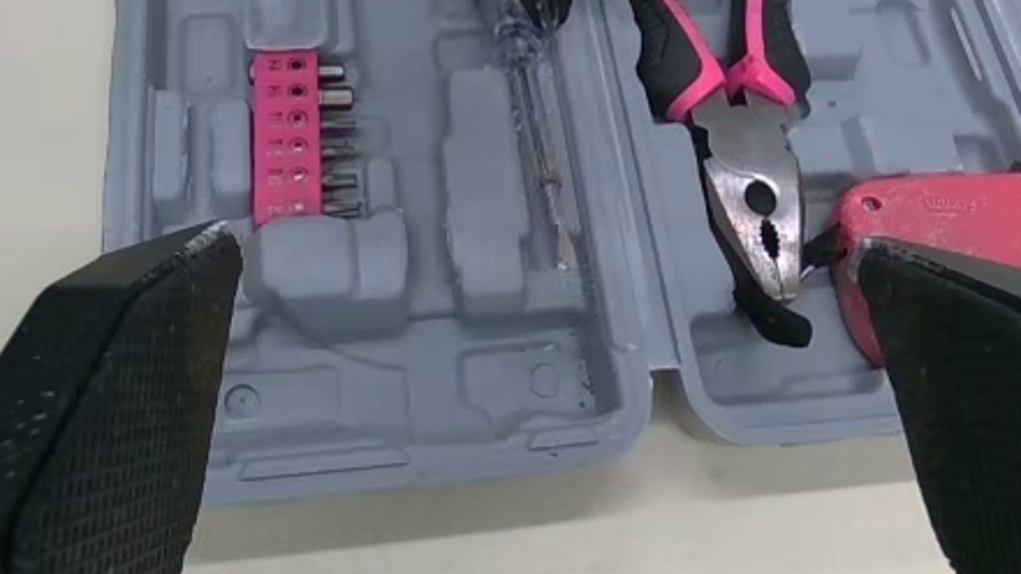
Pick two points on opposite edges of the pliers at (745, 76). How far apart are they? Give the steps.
Physical size ~ 4.6 cm
Opposite edges: (650, 101), (804, 62)
Size in the image = sqrt((804 - 650)**2 + (101 - 62)**2) = 159 px
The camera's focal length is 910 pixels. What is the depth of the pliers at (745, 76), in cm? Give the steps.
Distance from the camera = focal length * physical size / size in the image = 910 * 4.6 / 159 = 26.3 cm
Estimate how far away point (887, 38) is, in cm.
26.8
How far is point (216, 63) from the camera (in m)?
0.24
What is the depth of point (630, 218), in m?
0.22
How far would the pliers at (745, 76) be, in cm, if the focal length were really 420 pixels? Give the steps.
Distance from the camera = focal length * physical size / size in the image = 420 * 4.6 / 159 = 12.2 cm
